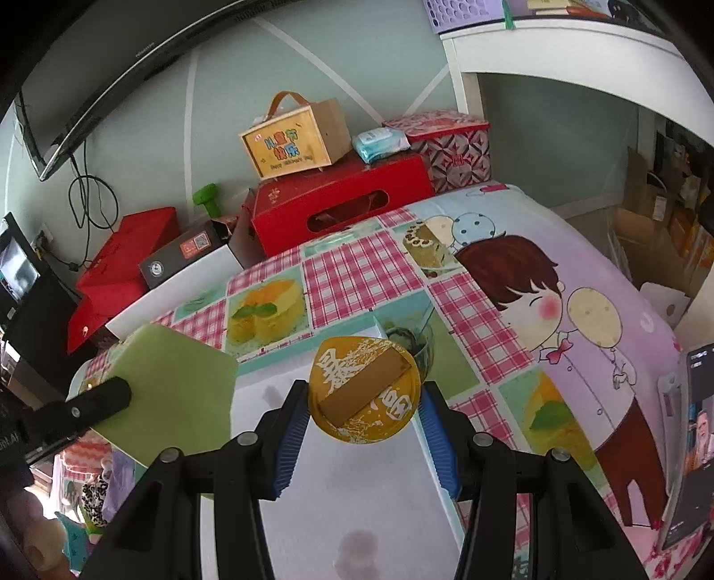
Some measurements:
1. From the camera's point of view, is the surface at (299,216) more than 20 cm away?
yes
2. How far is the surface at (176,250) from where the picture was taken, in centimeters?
approx. 39 cm
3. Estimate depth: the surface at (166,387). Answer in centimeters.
approx. 12 cm
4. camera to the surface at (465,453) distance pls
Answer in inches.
approx. 3 in
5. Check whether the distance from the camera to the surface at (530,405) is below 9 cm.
no
